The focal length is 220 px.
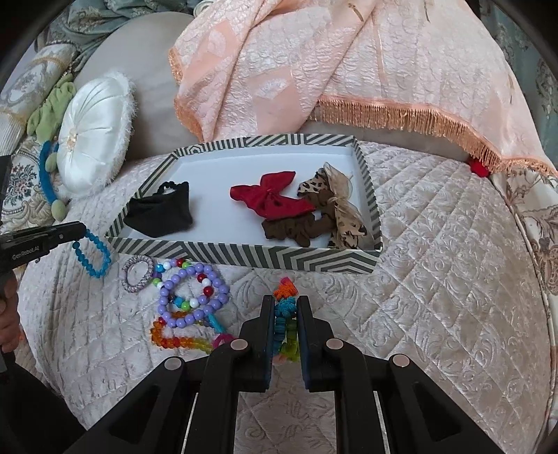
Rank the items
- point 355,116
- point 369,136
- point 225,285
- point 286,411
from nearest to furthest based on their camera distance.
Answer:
point 286,411 < point 225,285 < point 355,116 < point 369,136

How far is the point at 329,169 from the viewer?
0.763ft

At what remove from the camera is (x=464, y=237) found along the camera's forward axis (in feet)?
0.637

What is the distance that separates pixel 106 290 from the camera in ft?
0.687

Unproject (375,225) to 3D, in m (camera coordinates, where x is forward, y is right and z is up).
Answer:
(0.185, 0.088, 0.021)

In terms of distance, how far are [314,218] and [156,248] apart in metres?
0.173

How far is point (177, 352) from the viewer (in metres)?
0.157

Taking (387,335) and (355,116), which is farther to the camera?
(355,116)

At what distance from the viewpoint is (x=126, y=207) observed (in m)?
0.258

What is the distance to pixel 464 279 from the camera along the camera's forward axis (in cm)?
16.3

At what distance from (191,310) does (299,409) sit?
0.128 meters

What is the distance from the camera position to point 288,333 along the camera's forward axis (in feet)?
0.362

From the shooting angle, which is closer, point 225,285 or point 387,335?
point 387,335

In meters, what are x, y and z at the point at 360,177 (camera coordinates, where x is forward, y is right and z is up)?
(0.255, 0.104, 0.092)

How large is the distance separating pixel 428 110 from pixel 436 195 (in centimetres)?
17.1

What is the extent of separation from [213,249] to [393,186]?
0.246m

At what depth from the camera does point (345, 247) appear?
0.564ft

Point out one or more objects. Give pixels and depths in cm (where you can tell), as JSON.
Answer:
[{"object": "blue bracelet", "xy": [91, 253]}, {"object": "striped tray", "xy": [243, 254], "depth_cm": 18.9}, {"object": "quilt", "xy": [435, 279], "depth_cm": 17.1}]
